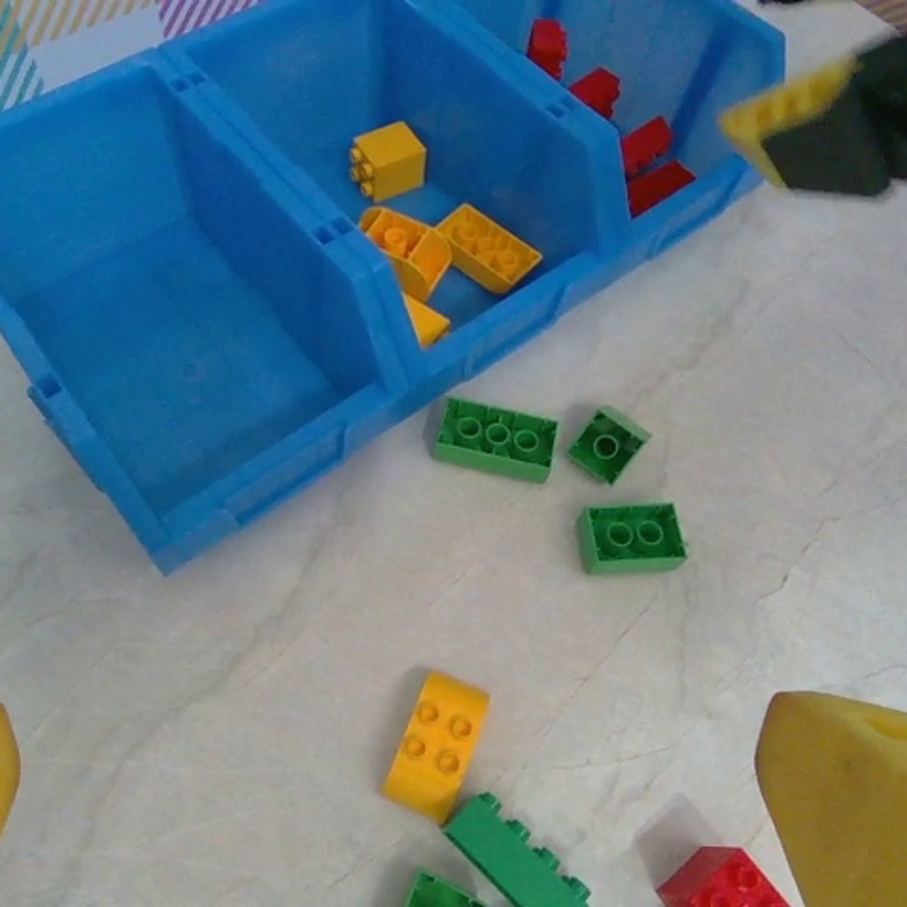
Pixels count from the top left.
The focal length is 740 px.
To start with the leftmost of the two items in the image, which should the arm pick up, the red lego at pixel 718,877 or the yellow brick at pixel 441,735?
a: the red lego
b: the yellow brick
b: the yellow brick

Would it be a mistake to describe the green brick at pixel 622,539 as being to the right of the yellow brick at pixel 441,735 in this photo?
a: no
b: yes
a: no

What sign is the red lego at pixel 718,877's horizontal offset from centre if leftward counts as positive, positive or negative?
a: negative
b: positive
a: negative

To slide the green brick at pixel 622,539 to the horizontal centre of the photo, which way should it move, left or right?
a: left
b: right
a: left

